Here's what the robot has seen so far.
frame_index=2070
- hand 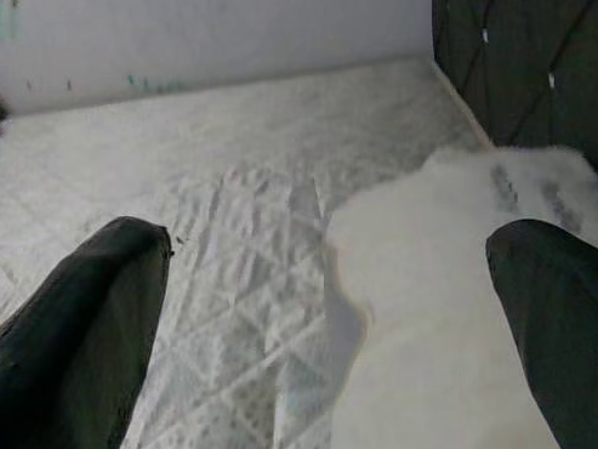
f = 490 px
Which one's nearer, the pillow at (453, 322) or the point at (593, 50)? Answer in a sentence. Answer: Looking at the pillow at (453, 322) and the point at (593, 50), the camera sits closer to the pillow at (453, 322).
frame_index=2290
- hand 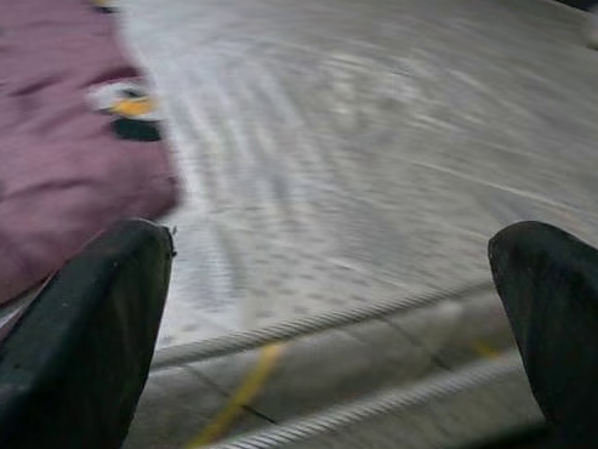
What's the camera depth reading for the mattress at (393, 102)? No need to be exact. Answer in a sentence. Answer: The distance between the lens and the mattress at (393, 102) is 68 cm.
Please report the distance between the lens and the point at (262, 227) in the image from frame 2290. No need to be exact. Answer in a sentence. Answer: The depth at the point at (262, 227) in the image from frame 2290 is 43 cm.
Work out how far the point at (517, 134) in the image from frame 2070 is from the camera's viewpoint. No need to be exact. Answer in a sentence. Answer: The camera's distance to the point at (517, 134) in the image from frame 2070 comes out to 74 cm.
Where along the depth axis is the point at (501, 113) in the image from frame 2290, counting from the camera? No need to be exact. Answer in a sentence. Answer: The point at (501, 113) in the image from frame 2290 is at a depth of 69 cm.
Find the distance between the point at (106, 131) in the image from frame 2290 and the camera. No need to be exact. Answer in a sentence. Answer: The point at (106, 131) in the image from frame 2290 has a depth from the camera of 49 cm.
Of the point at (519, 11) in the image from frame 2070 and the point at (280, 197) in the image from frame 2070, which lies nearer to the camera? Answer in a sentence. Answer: Looking at the point at (519, 11) in the image from frame 2070 and the point at (280, 197) in the image from frame 2070, what sits nearer the lens is the point at (519, 11) in the image from frame 2070.
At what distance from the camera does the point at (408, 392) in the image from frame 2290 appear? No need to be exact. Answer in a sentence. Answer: Along the camera's viewing axis, the point at (408, 392) in the image from frame 2290 is 38 cm out.
